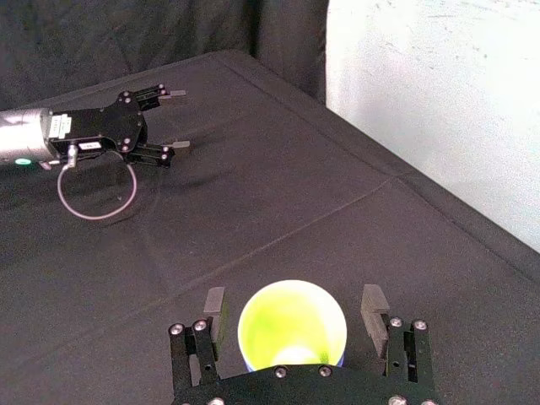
1. the depth at the spot at (x=373, y=180)? [cm] Return JSON.
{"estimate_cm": 43.2}
2. For the log: distance between the spot at (x=373, y=180) and the spot at (x=143, y=346)? [cm] Return JSON.
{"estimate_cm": 32.5}
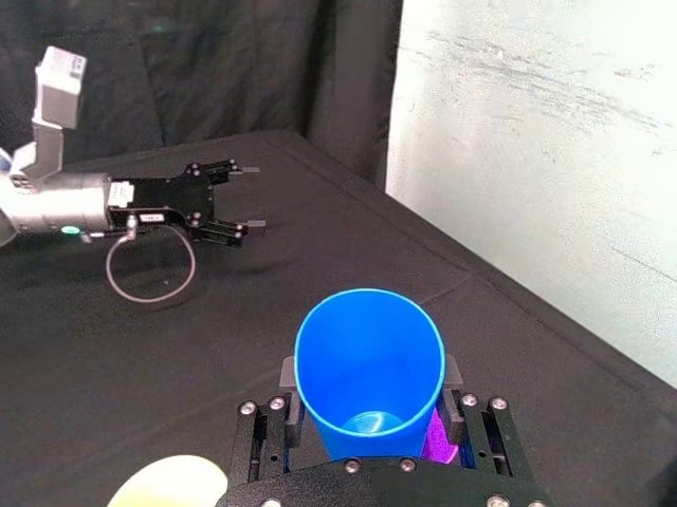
3. the depth at the spot at (x=327, y=211)? [cm] Return JSON.
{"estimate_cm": 62.5}
4. For the log: distance between the spot at (x=455, y=268) and the spot at (x=542, y=374)? [cm] Return JSON.
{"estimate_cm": 16.8}
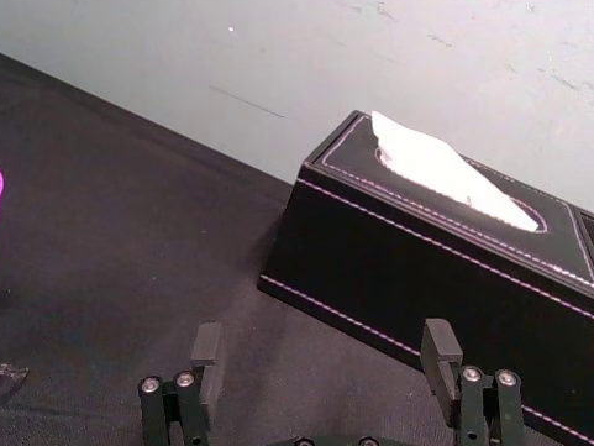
5. the depth at the spot at (x=562, y=272)? [cm] Return JSON.
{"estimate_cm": 25.5}
6. For the log: distance between the spot at (x=562, y=272) and the spot at (x=362, y=441)? [cm] Return JSON.
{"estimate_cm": 18.1}
